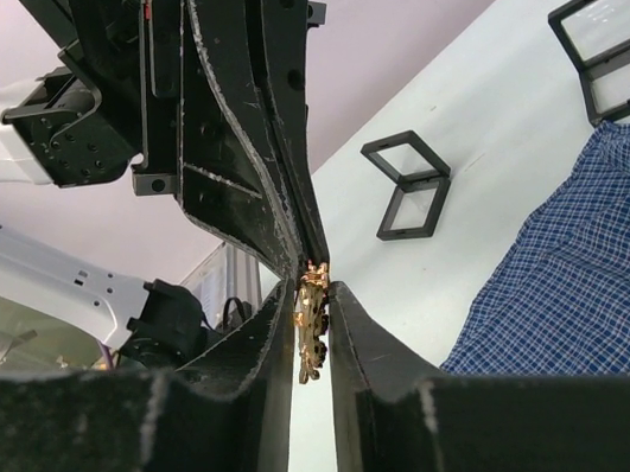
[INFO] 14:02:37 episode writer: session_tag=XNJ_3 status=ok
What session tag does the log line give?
The session tag in the log line is XNJ_3.
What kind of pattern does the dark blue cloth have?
The dark blue cloth has a grid-like check of thin, light lines.
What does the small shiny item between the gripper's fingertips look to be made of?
Gold-coloured metal
Farther one, pixel 99,82 or the small gold metal brooch near 311,331?
Pixel 99,82 is deeper.
How far apart are the small gold metal brooch near 311,331 and pixel 148,18 in real space, point to point?
141 mm
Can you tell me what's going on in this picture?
A wrist camera looks along black gripper fingers holding a small gold-coloured item over a white surface, with a blue cloth and black square frames nearby.
